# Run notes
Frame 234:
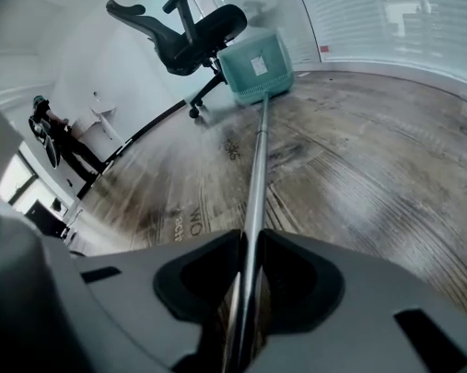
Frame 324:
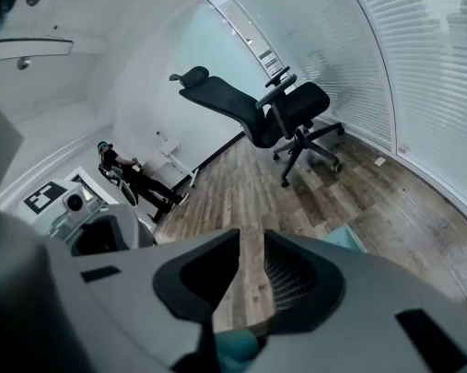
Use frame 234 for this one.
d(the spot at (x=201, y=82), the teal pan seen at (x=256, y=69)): 2.2 metres
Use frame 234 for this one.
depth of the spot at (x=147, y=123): 2.2 metres
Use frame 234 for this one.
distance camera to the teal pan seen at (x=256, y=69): 0.4 metres
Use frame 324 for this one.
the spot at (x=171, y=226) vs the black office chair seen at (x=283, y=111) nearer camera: the black office chair seen at (x=283, y=111)
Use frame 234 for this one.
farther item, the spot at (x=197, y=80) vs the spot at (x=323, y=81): the spot at (x=197, y=80)
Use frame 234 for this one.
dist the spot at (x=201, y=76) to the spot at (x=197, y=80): 0.1 metres
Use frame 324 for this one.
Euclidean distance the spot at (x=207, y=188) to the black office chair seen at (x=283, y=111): 1.6 metres
